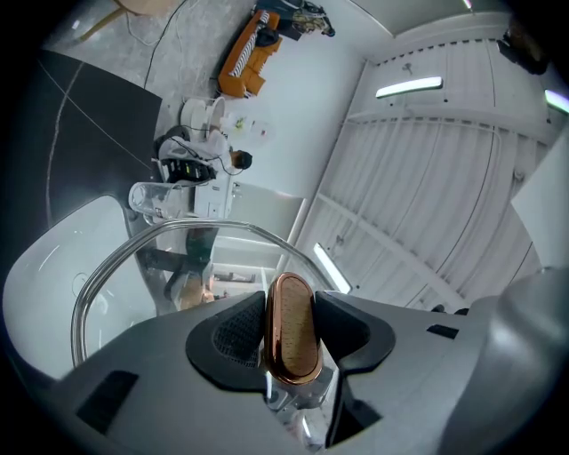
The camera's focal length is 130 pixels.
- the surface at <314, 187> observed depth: 323 centimeters
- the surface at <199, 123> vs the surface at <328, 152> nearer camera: The surface at <199, 123>
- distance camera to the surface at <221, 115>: 142 centimeters
